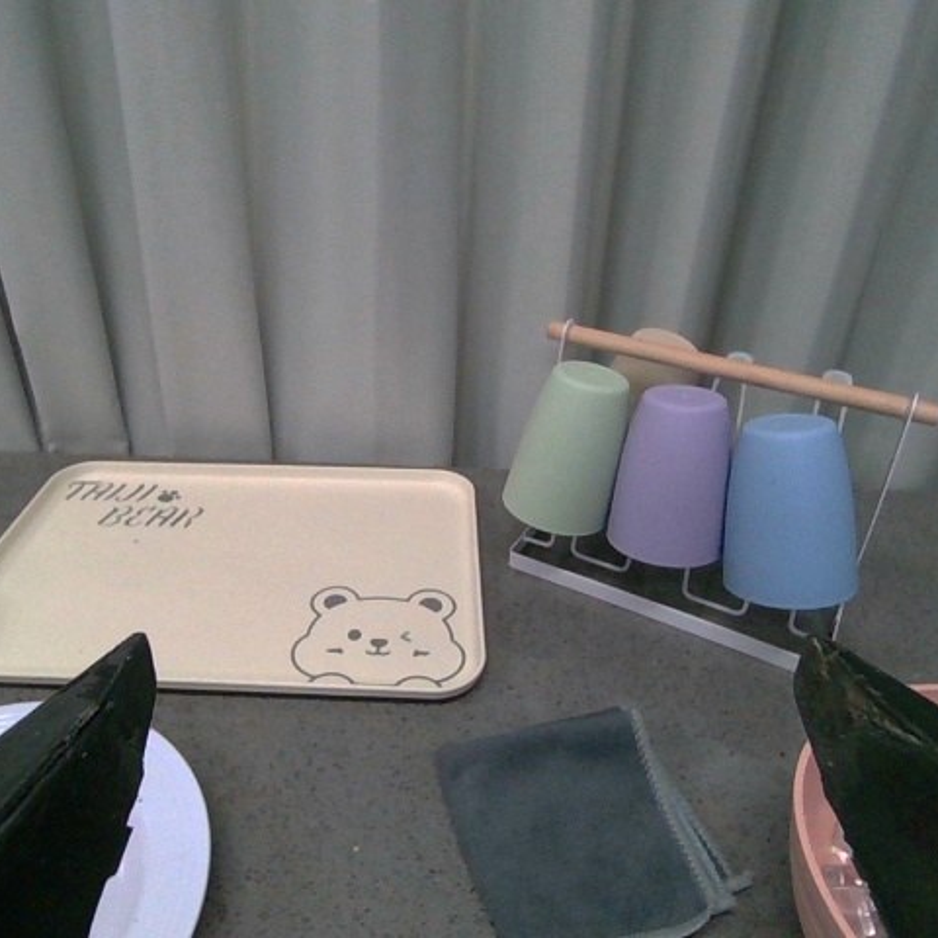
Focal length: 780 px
To line the hand up with the grey cloth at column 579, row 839, how far left or right, and how far up or down?
Options: right by 84 millimeters, then up by 284 millimeters | left by 84 millimeters, then up by 284 millimeters | left by 84 millimeters, then down by 284 millimeters | right by 84 millimeters, then down by 284 millimeters
right by 84 millimeters, then down by 284 millimeters
Tell me whether the jaws would still fall short of the grey cloth once pushed 110 millimeters along their axis.
Options: Yes | No
Yes
